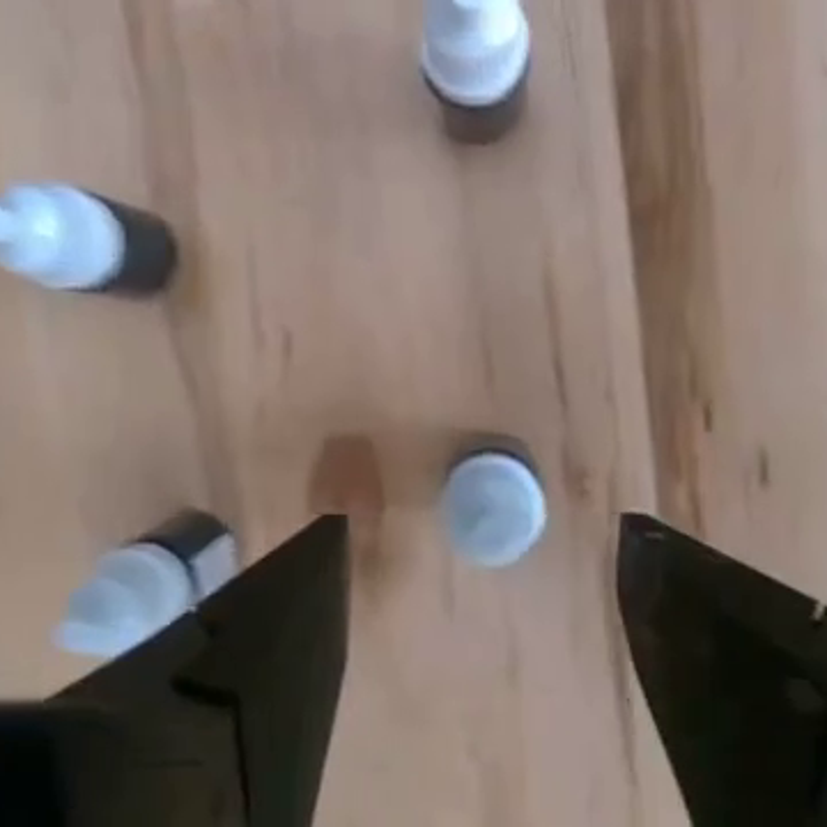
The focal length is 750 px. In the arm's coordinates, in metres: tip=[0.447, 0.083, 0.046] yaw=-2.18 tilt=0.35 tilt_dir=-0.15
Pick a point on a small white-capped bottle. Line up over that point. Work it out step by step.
Small white-capped bottle: at (157, 575)
Spot straight below the gripper: (504, 509)
Error right in the picture ≈ -0.061 m
Error up in the picture ≈ -0.012 m
Picture right, in the arm's axes = (cos(yaw), sin(yaw)) = (cos(-2.18), sin(-2.18)) = (-0.572, -0.820)
Picture up, in the arm's axes = (-sin(yaw), cos(yaw)) = (0.820, -0.572)
Move = error right * picture right + error up * picture up = -0.061 * (-0.572, -0.820) + (-0.012) * (0.820, -0.572) = (0.025, 0.057) m
Goal = tip + move = (0.447, 0.083) + (0.025, 0.057) = (0.472, 0.140) m
Length of the move = sqrt(0.025^2 + 0.057^2) = 0.062 m
Lined up before moving (within 0.02 m)? 0.062 >= 0.02, so no
